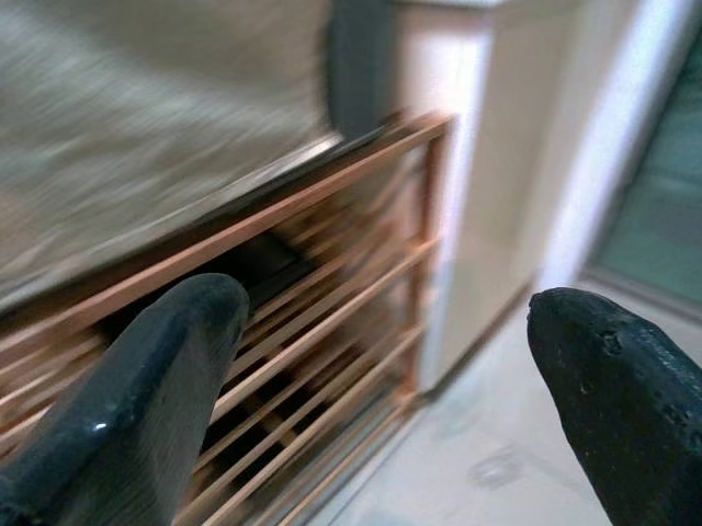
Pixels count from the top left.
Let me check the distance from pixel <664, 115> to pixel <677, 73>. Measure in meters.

0.09

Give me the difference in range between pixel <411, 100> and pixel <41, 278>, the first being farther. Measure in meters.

0.29

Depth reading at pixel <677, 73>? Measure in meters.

0.96

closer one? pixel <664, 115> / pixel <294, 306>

pixel <294, 306>

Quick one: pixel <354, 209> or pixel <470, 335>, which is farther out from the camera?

pixel <470, 335>

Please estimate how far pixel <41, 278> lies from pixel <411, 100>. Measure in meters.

0.45

